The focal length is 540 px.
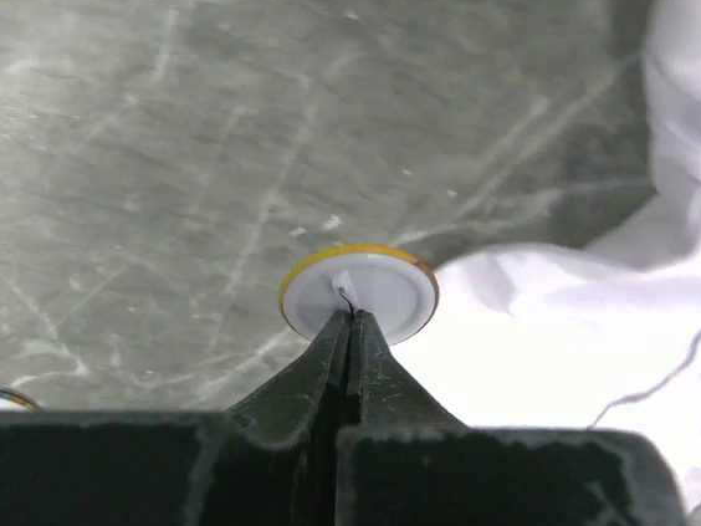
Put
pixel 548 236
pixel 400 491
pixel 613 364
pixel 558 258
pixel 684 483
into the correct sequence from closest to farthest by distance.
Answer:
pixel 400 491 < pixel 558 258 < pixel 548 236 < pixel 613 364 < pixel 684 483

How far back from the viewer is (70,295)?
0.182 meters

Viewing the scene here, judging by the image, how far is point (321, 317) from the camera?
0.479 ft

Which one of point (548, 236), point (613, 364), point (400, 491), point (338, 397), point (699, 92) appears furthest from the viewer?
point (613, 364)

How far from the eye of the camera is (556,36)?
187 millimetres

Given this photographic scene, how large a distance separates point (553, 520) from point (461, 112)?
17.9cm

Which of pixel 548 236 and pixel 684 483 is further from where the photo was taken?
pixel 684 483

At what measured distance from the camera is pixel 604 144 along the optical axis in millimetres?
222

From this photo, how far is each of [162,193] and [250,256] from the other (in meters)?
0.038

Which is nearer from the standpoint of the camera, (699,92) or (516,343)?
(699,92)

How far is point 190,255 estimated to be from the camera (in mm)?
189

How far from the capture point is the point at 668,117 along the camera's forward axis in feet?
0.515

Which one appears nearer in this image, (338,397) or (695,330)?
(338,397)

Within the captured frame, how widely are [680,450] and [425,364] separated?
28.2 cm

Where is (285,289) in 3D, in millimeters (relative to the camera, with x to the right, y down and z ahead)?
(-17, 7, 140)

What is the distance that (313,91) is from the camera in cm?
17.1

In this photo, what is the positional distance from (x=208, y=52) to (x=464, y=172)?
102mm

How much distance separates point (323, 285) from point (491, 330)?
0.133 meters

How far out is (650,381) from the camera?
315 millimetres

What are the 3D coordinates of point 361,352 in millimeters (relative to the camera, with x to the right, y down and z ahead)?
(2, 18, 109)

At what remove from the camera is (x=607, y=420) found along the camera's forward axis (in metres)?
0.341

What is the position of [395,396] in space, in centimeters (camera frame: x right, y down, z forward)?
(0.7, 2.1, 8.7)
